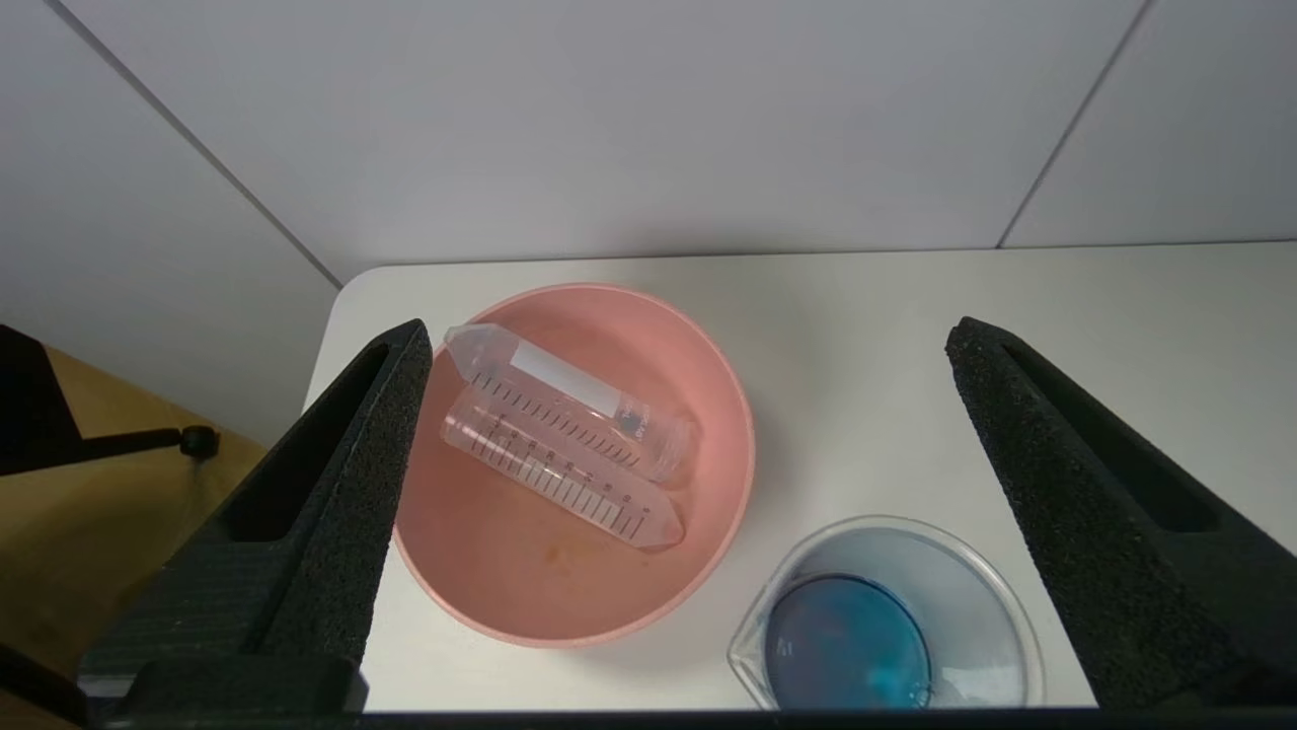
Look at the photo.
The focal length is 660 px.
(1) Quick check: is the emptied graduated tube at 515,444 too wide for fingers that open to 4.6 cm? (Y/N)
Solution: N
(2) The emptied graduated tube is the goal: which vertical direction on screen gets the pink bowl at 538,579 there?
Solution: up
